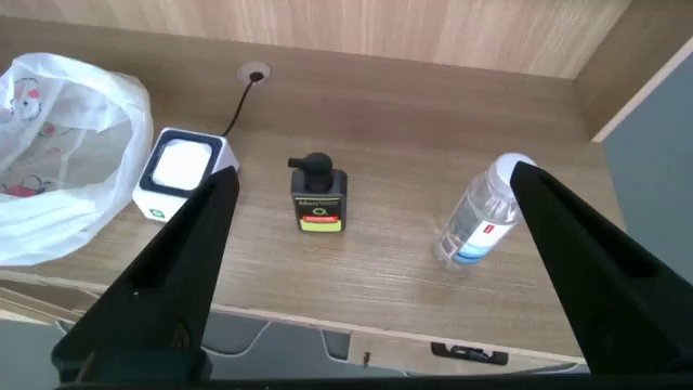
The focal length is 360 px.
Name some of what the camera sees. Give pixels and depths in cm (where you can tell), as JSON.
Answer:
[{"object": "water bottle", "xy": [483, 217]}, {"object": "worktop", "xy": [412, 293], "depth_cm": 45.1}]

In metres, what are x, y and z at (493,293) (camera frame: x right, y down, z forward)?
(0.192, 0.129, 0.456)

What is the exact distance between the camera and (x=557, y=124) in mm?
614

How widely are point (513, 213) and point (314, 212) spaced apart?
0.221 metres

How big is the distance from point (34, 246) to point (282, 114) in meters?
0.383

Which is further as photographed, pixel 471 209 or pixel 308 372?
pixel 308 372

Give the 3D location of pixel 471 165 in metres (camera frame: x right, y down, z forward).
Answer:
(0.202, -0.046, 0.562)

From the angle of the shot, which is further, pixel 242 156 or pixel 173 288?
pixel 242 156

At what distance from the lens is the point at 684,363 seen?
6.1 centimetres

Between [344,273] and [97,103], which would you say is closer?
[344,273]

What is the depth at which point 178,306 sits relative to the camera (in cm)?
7.9

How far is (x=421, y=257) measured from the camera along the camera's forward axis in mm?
477

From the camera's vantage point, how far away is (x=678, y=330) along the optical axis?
64 mm

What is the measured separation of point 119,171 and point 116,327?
17.86 inches

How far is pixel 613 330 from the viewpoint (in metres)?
0.077

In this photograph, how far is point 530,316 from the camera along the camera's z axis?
442 millimetres

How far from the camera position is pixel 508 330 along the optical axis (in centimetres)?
43.2

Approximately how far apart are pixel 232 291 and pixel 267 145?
0.234 m
